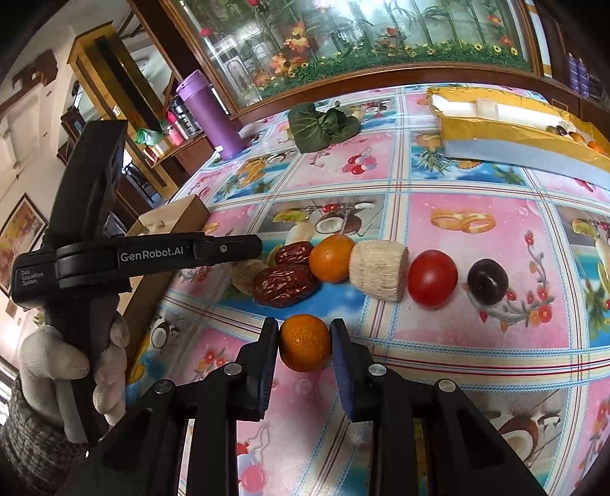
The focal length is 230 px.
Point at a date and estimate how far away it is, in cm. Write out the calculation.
Location: (284, 285)
Edges: (279, 265), (290, 304)
Span in the image = sqrt((290 - 279)**2 + (304 - 265)**2) = 41 px
Physical span ~ 2.8 cm
Distance from the camera = focal length * physical span / span in the image = 230 * 2.8 / 41 = 15.7 cm
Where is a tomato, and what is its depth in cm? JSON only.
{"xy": [433, 271], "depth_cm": 10.8}
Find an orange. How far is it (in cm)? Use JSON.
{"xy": [304, 334], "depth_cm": 10.3}
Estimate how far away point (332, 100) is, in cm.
41.1
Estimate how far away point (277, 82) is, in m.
1.04
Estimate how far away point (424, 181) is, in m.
0.18
